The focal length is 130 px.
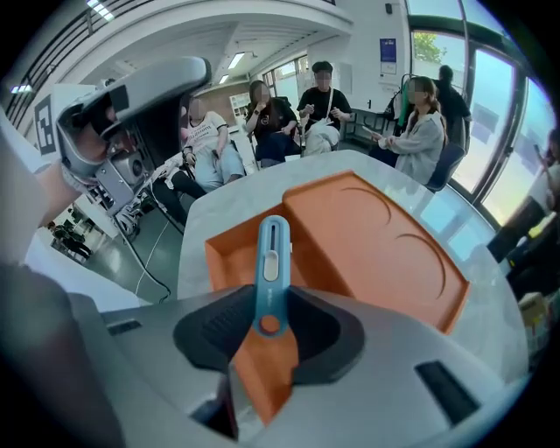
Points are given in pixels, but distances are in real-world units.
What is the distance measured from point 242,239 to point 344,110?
148.5 cm

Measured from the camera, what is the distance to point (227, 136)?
105.7cm

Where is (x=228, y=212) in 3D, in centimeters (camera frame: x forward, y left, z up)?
(28.1, 10.0, 2.6)

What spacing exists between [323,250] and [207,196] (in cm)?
33.6

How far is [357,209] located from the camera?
146 mm

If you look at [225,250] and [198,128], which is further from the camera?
[198,128]

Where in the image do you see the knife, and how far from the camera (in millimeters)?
(270,262), 100 millimeters

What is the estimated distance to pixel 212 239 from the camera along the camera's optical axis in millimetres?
171

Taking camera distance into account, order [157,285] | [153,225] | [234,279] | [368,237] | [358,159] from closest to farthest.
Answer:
[368,237]
[234,279]
[358,159]
[157,285]
[153,225]

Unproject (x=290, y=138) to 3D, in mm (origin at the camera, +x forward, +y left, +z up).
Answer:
(1094, -152, 792)

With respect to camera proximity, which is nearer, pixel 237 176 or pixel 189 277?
pixel 189 277

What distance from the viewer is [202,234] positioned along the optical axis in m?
0.248

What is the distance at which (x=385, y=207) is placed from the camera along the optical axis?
0.458ft

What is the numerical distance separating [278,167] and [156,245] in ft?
5.753

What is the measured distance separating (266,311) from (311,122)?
60.04 inches

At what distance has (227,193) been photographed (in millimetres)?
331

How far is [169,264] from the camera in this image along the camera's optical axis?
1.075 metres

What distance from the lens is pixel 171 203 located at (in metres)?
0.949
